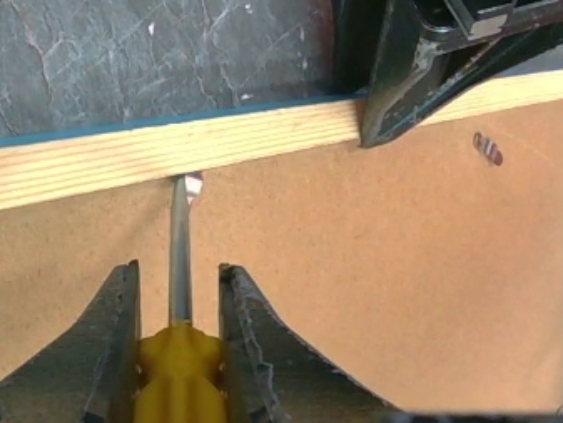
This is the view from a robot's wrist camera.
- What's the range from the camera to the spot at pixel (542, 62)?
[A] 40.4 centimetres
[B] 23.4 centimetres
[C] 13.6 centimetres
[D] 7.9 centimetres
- [A] 40.4 centimetres
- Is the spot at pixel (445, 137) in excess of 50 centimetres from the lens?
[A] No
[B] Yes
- [A] No
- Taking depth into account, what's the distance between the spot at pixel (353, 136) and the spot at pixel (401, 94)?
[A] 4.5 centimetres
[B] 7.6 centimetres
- [A] 4.5 centimetres
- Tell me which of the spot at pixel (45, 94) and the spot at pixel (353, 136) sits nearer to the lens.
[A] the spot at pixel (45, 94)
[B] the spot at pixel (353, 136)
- [A] the spot at pixel (45, 94)
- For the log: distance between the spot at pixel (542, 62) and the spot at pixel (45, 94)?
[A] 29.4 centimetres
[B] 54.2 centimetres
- [A] 29.4 centimetres
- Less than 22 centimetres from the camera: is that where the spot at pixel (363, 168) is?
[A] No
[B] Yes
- [A] No
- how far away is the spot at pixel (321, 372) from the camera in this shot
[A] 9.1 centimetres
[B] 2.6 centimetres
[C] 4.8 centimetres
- [A] 9.1 centimetres
